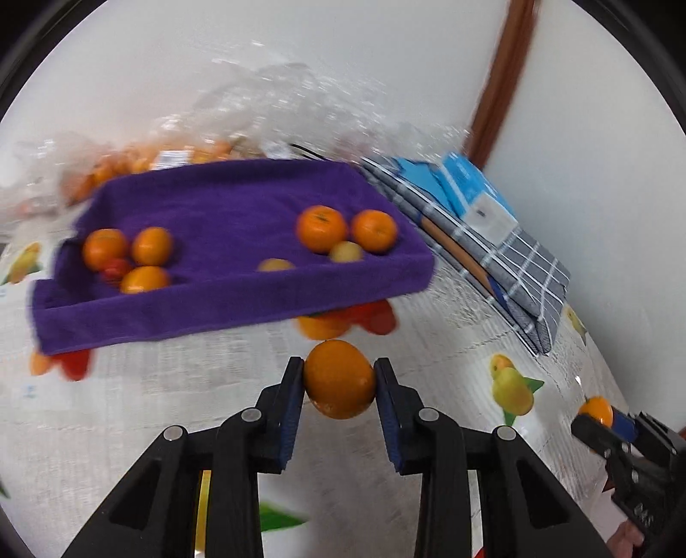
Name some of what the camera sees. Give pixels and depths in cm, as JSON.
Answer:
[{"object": "purple towel-lined tray", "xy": [223, 311], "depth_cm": 15.9}, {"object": "loose orange", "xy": [339, 386], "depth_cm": 10.3}]

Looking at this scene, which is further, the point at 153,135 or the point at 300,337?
the point at 153,135

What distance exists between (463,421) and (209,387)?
176mm

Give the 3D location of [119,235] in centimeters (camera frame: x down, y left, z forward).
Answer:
(-5.4, 19.0, 16.6)

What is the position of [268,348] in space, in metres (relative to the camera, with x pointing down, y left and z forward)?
(0.034, 0.048, 0.172)

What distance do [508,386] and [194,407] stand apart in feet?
0.803

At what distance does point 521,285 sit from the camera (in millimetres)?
223

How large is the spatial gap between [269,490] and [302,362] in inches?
3.06

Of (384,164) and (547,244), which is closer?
(384,164)

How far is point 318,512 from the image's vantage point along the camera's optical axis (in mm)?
107

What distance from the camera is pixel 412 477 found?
0.129 meters

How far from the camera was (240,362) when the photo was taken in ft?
0.525

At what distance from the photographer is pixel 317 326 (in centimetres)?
19.4

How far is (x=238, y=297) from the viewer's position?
15.9 cm

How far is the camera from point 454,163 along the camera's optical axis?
357 mm

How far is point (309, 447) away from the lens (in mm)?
134

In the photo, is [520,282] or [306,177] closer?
[520,282]

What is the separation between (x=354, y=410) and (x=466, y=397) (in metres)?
0.121
